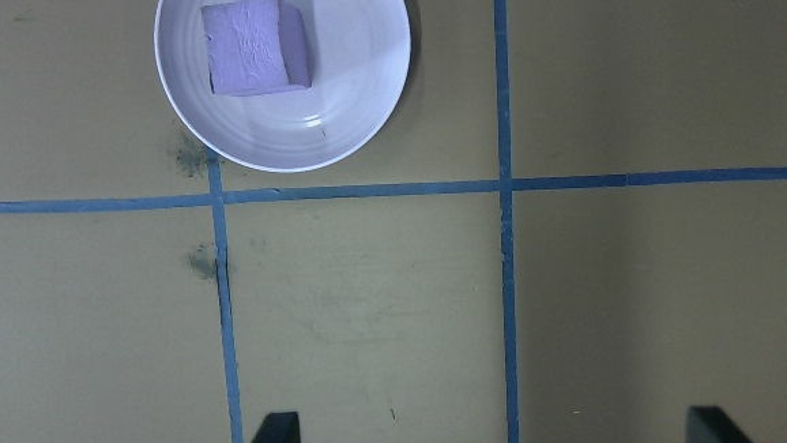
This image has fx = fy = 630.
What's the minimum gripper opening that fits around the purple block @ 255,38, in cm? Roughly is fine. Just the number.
7
